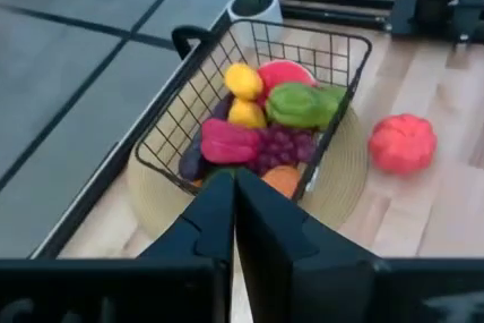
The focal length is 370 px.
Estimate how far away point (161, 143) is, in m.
0.650
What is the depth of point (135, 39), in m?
2.367
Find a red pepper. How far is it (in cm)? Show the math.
Pixel: (230, 145)
Opposite edges: (203, 140), (259, 143)
Span in the image = sqrt((259 - 203)^2 + (143 - 140)^2) = 56 px
True span: about 7.6 cm
Depth = focal length * true span / span in the image = 370 * 7.6 / 56 = 50.2 cm
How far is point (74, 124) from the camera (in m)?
2.067
